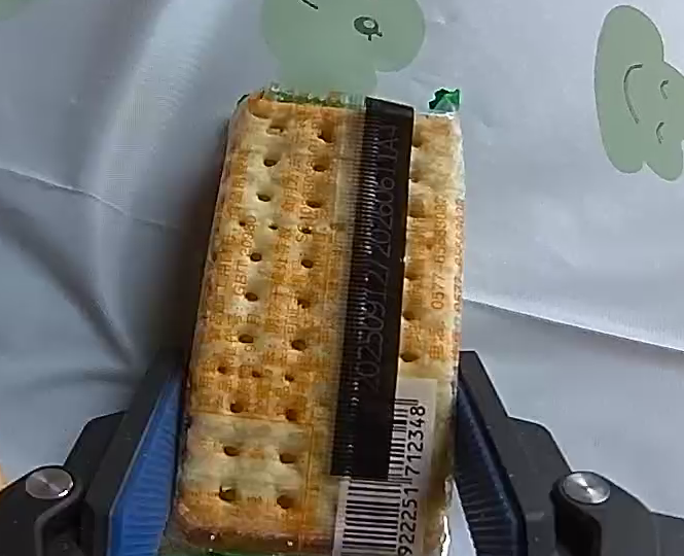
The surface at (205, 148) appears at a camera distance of 137 mm.
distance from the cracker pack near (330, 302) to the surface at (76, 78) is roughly 83 mm
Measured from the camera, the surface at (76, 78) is 135 mm away.
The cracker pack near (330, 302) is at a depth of 111 mm.
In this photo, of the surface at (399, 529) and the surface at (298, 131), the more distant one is the surface at (298, 131).
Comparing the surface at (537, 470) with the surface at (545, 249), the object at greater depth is the surface at (545, 249).
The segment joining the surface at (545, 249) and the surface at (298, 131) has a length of 68 mm.
